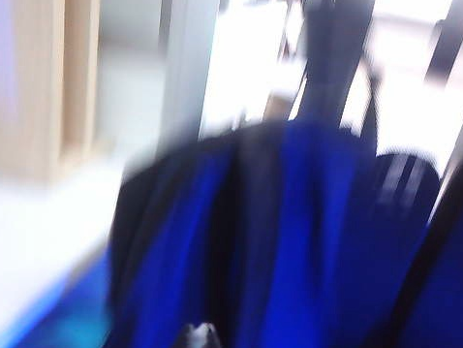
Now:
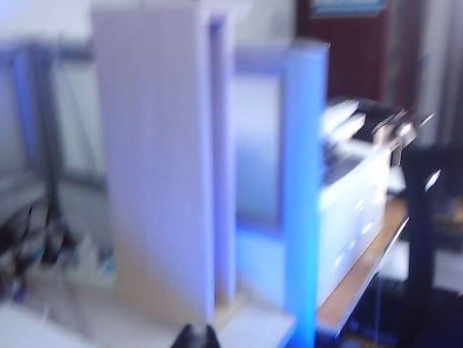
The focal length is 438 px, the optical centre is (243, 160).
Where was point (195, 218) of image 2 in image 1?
[39, 3]
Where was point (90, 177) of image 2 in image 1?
out of view
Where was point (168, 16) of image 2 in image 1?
out of view
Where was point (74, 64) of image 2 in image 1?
out of view
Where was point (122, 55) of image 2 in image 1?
out of view
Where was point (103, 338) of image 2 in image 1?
out of view
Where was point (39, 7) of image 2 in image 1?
out of view
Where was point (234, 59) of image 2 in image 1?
out of view
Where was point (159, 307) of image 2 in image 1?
out of view
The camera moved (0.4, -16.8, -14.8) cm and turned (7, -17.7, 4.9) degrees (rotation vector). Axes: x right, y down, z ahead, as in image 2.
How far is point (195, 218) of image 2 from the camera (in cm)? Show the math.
Match in image 1: (39, 3)
Lens distortion: small
With the camera's turn undone = (39, 3) rotated by (-7, 17.7, -4.9) degrees = (182, 83)
Parallax in y = 83 − 218 = -135 px
Pixels from centre = 83 − 160 = -77 px
Depth = (focal length × move down − pixels from centre × move ahead) / parallax = (438 × (-16.8) − (-77) × (-14.8)) / (-135) = (-7358.4 − 1139.6) / (-135) = -8498 / (-135) = 62.9 cm
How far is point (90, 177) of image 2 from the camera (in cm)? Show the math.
Match in image 1: out of view, so can't triangulate
Depth by eye ≈ 92.0 cm
